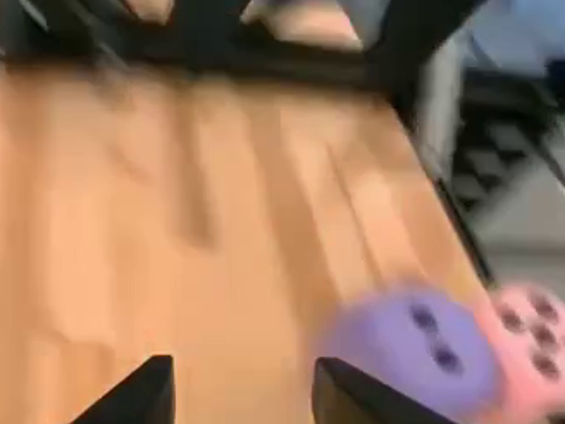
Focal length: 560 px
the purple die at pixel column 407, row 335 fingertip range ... 24.4 cm.
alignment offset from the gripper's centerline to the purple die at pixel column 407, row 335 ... 11.0 cm right and 8.3 cm down.
